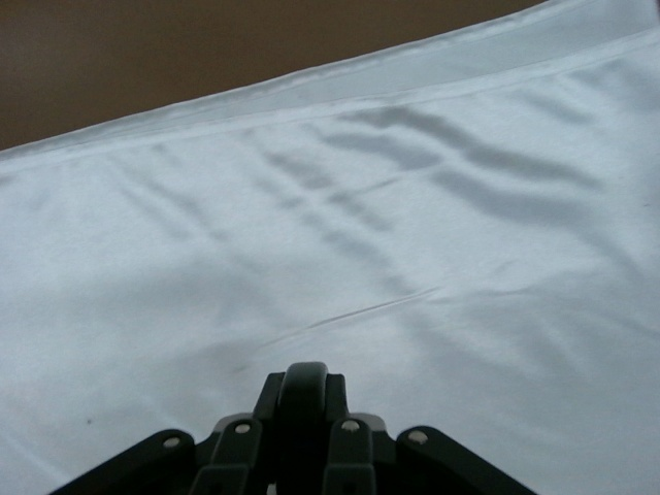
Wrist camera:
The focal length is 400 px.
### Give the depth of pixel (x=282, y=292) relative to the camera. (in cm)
27.7

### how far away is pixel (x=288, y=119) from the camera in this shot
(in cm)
27.3

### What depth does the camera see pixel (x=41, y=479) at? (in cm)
29.0

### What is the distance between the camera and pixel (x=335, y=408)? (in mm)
130

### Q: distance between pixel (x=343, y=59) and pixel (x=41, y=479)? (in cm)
37.1

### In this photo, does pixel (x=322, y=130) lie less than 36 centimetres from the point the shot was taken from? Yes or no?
yes

